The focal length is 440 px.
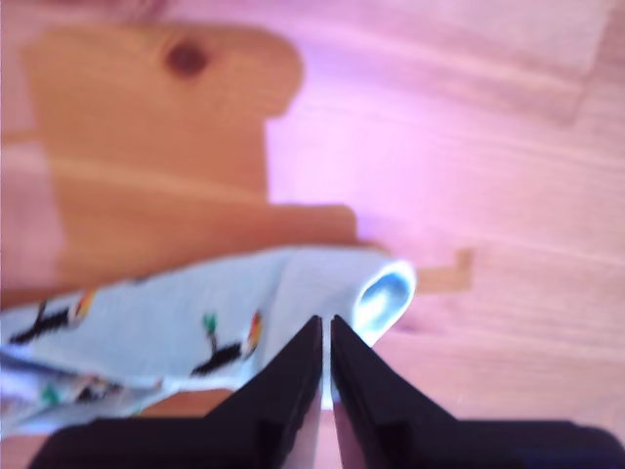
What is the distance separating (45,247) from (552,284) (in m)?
0.200

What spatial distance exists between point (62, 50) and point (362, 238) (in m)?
0.123

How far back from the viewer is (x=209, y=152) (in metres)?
0.160

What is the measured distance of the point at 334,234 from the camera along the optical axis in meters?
0.172

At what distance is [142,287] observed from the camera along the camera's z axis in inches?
6.24

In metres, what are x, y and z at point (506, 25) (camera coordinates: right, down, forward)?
(0.068, -0.077, 0.162)

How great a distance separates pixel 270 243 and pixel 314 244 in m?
0.017

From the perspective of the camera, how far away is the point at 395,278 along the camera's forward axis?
0.499ft

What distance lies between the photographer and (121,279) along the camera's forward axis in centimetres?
16.7

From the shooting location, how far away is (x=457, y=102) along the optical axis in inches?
6.56

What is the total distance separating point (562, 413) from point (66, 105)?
0.785 ft

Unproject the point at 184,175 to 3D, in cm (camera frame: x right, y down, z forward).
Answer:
(-4.9, -2.2, 16.1)

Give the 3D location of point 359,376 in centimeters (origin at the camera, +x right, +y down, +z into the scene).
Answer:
(0.8, 2.9, 9.3)

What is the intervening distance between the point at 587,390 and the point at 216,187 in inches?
7.35

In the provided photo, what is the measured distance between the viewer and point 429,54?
161 mm

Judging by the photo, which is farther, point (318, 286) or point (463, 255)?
point (463, 255)

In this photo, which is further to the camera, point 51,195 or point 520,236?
point 520,236

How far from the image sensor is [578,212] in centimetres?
18.2

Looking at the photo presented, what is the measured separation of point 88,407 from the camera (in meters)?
0.160

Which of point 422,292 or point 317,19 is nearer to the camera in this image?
point 317,19

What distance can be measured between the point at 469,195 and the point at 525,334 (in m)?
0.068
